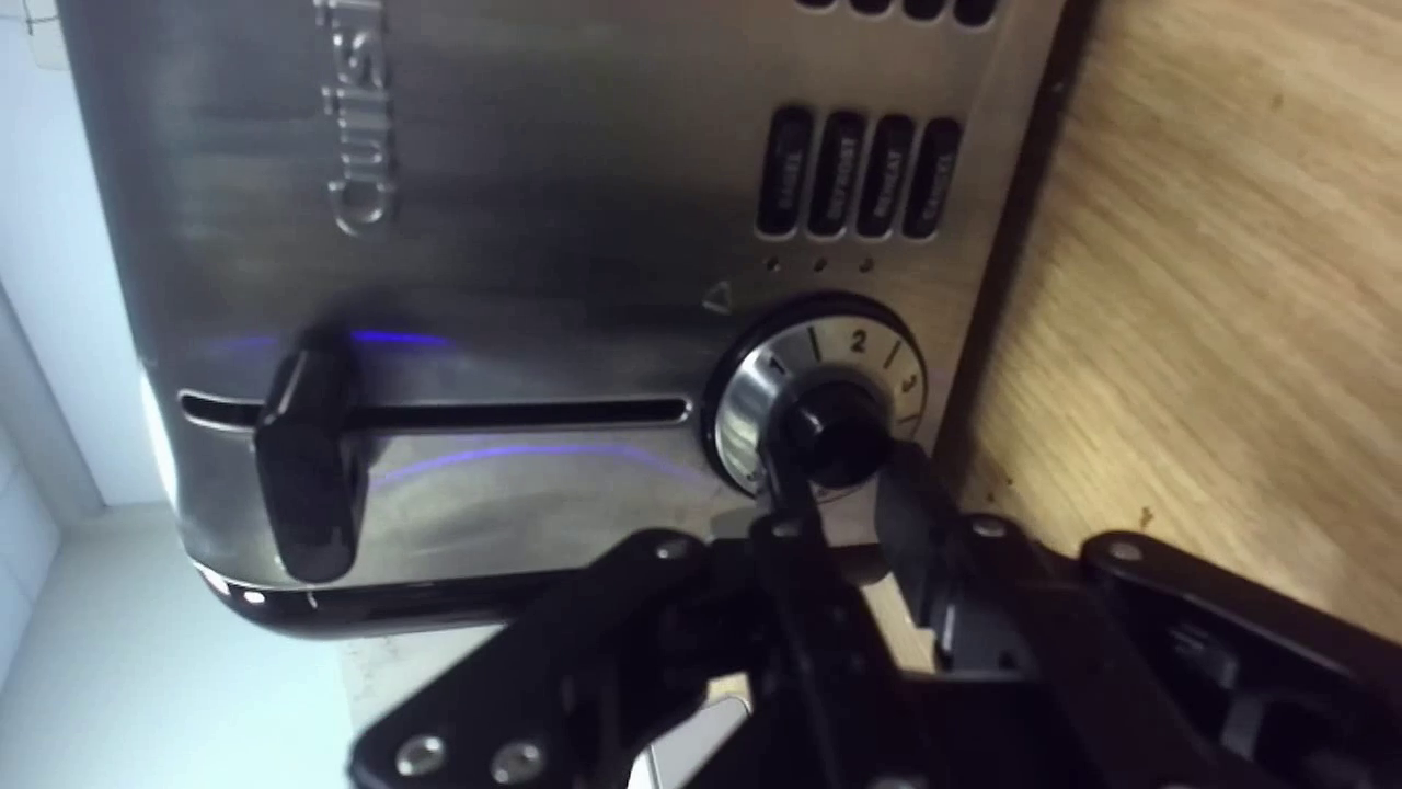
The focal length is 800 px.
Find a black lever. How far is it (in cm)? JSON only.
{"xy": [309, 458], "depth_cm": 13.3}
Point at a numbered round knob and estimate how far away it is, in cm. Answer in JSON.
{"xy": [829, 376], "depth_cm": 16.0}
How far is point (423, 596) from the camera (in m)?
0.182
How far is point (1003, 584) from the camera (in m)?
0.106
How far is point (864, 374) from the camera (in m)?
0.164
